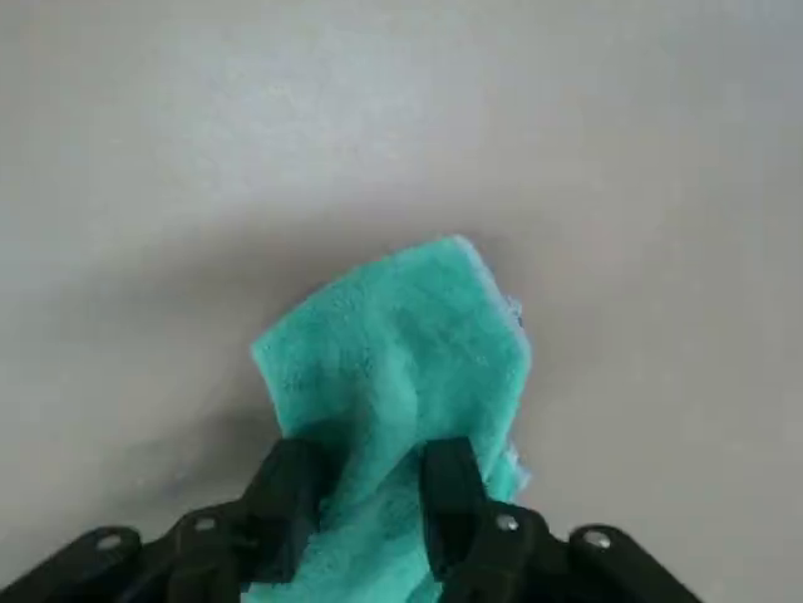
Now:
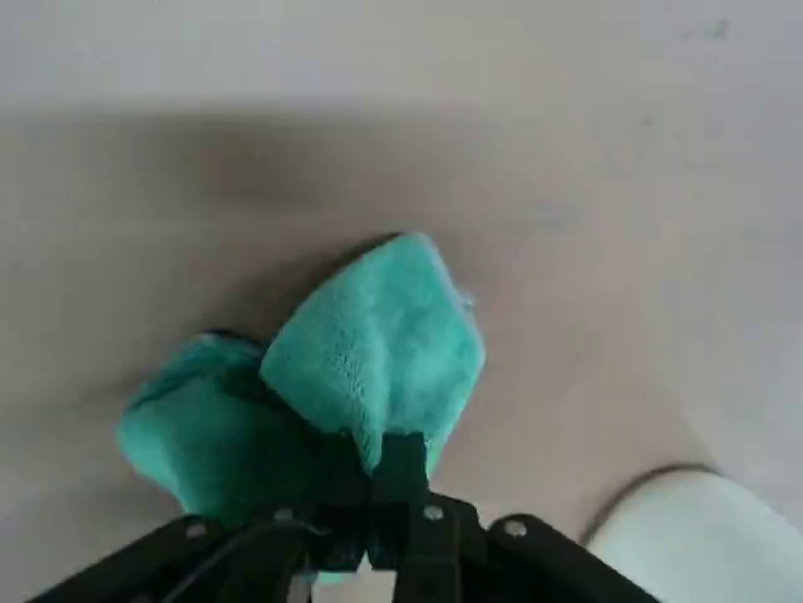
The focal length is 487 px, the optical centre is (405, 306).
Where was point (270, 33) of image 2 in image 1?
out of view
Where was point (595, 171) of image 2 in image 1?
out of view
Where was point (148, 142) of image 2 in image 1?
out of view
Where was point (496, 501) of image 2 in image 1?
out of view
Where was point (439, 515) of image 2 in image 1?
on the gripper
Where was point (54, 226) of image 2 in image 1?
out of view
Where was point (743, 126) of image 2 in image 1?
out of view
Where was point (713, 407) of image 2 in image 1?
out of view
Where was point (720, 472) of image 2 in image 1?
out of view
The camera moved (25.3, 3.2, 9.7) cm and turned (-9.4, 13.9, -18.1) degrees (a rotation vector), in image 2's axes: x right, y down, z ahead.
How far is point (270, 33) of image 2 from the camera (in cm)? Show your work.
In image 1: out of view, so can't triangulate
Depth: about 15.4 cm
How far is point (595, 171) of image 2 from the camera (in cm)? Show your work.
In image 1: out of view, so can't triangulate
Depth: about 21.0 cm
